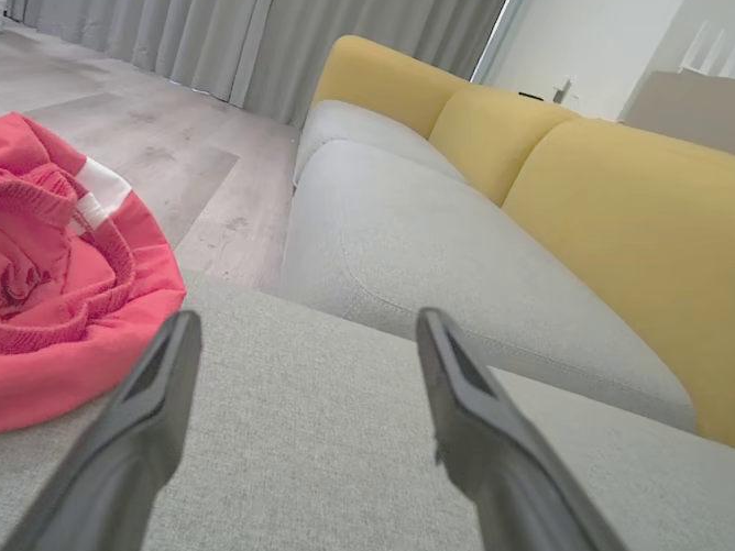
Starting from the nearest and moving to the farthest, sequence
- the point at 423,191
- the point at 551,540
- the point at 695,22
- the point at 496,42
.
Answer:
the point at 551,540, the point at 423,191, the point at 695,22, the point at 496,42

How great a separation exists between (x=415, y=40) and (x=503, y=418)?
3.791 m

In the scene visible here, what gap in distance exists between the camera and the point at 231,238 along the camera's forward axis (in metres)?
1.513

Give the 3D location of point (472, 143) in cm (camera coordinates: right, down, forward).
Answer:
(40.9, -52.0, 218.5)

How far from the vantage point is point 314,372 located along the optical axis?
1.191 ft

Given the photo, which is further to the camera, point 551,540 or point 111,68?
point 111,68

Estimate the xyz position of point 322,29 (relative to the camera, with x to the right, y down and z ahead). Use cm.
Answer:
(-28.7, -158.0, 344.7)

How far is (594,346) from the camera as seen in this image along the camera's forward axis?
0.774 metres

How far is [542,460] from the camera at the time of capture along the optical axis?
0.075 m

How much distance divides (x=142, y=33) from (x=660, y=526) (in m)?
3.745

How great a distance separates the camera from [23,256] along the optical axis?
259 millimetres

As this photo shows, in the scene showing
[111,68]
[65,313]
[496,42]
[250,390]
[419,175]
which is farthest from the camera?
[496,42]

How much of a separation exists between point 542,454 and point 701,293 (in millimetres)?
989

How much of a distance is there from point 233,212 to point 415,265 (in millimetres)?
1083

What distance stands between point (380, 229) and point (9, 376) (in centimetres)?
67.9

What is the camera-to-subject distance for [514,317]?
745 millimetres

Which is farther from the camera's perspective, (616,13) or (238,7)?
(238,7)

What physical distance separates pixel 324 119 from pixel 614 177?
1.188 meters

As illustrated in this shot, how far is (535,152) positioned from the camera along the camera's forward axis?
169.3cm

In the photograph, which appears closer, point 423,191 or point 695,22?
point 423,191

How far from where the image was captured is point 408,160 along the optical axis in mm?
1682

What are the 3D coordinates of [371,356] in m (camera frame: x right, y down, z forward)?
(0.003, 0.064, 0.424)

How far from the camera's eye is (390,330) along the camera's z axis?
0.665 m
